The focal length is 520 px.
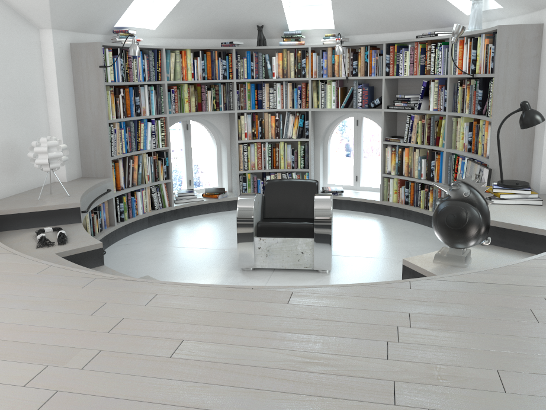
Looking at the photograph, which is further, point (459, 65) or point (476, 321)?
point (459, 65)

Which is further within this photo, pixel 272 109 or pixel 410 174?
pixel 272 109

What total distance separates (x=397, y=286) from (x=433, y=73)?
373 cm

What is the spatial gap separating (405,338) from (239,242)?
2.71 metres

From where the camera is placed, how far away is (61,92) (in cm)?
507

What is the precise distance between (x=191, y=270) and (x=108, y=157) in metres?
1.58

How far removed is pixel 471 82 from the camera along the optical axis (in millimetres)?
5115

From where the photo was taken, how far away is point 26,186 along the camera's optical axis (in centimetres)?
481

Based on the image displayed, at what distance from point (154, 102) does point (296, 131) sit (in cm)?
183

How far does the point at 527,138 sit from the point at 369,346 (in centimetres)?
331

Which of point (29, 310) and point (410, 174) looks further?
point (410, 174)

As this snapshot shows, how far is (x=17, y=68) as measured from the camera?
462 centimetres

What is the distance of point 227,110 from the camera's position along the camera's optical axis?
6.56m

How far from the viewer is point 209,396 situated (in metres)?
1.66

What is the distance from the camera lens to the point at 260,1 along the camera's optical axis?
19.8 feet

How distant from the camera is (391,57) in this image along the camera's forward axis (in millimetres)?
5967

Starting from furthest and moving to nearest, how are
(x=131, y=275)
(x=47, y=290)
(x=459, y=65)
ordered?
(x=459, y=65), (x=131, y=275), (x=47, y=290)

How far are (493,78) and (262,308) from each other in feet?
10.9

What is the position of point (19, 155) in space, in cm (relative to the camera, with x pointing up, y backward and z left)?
(45, -471, 230)

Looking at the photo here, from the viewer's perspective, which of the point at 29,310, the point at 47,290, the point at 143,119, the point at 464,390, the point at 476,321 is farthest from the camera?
the point at 143,119

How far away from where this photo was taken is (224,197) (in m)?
6.76

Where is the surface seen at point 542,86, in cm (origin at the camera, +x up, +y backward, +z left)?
(97, -427, -219)

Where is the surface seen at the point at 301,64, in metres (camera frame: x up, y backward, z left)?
(1.77, -6.54, -0.36)
